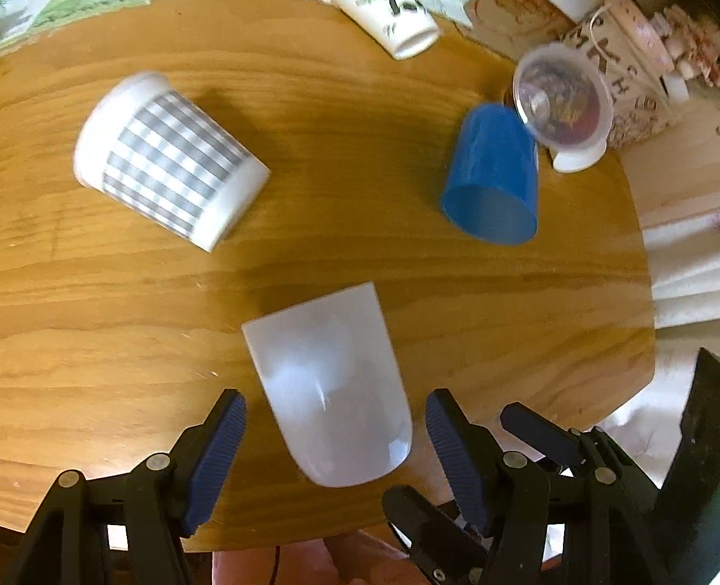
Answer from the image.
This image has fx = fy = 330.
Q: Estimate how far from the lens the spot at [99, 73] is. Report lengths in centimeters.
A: 14.7 centimeters
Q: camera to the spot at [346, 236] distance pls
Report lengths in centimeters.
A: 20.1 centimeters
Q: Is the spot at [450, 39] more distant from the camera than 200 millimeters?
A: yes
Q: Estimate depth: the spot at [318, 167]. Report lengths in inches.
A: 7.9 inches
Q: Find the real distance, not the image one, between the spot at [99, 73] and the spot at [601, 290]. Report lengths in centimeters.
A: 52.8 centimeters
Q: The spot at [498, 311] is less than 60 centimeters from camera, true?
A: yes
